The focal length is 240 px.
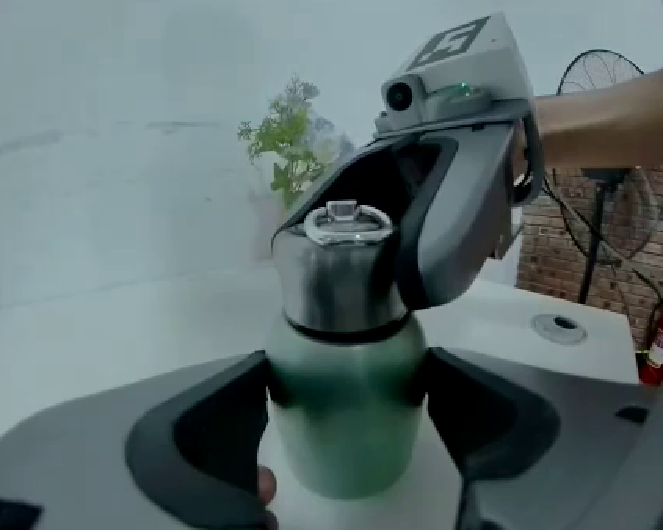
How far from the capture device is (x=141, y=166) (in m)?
0.337

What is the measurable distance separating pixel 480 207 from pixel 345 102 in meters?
0.626

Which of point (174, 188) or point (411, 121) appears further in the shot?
point (174, 188)

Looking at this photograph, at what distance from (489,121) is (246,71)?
0.519m

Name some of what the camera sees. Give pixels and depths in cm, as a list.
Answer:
- bottle [340,455]: 9.8 cm

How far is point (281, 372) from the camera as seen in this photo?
0.098 meters

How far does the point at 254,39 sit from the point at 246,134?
30.9 cm

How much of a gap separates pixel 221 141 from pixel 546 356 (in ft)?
1.910

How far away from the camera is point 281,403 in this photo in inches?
4.10

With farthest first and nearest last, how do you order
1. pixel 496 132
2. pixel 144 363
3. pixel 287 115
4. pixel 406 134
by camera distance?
1. pixel 287 115
2. pixel 144 363
3. pixel 406 134
4. pixel 496 132

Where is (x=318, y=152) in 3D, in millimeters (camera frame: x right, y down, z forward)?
(-17, -144, 283)

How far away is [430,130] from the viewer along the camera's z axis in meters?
0.112

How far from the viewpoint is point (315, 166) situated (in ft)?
0.982

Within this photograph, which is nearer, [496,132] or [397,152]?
[496,132]

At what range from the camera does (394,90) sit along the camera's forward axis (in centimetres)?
12.0

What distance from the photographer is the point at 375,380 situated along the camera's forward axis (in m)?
0.088

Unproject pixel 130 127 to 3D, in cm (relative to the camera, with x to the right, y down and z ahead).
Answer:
(-36.0, -23.2, 30.5)

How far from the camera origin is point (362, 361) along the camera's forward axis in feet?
0.284
